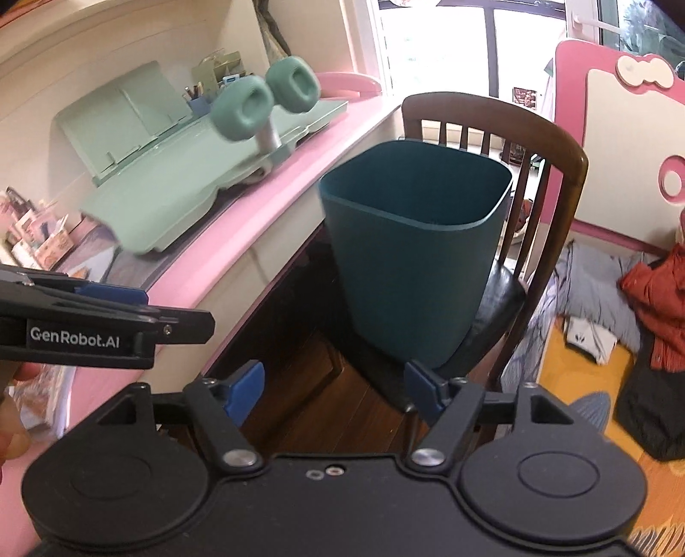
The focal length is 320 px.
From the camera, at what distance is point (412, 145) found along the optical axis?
0.457 meters

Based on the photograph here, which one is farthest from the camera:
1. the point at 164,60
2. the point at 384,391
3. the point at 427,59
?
the point at 427,59

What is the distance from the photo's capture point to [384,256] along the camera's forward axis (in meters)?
0.353

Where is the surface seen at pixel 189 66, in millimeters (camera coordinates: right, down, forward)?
(-406, -624, 653)

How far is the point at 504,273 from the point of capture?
0.624 m

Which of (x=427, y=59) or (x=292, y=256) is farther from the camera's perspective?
(x=427, y=59)

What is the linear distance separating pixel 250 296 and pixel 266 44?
2.532ft

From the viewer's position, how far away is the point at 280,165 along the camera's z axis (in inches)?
17.79

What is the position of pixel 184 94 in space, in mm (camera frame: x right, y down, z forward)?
(-389, -508, 639)

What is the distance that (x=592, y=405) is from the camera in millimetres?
402

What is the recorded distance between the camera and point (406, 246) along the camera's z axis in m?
0.318

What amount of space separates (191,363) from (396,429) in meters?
0.712

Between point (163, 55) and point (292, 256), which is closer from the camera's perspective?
point (292, 256)

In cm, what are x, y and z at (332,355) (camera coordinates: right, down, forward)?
(-0.9, 19.2, 94.8)

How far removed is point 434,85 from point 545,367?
2.326 metres

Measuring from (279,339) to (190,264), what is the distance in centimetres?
86.0

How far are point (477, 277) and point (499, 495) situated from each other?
35.2cm

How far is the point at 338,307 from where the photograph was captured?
0.621m

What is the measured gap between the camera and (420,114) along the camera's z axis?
61.4 centimetres

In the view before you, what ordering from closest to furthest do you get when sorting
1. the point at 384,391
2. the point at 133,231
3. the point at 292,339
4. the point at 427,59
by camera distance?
the point at 133,231
the point at 384,391
the point at 292,339
the point at 427,59

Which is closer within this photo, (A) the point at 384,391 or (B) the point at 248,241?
(B) the point at 248,241

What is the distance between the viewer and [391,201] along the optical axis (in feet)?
1.712

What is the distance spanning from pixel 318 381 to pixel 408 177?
734mm
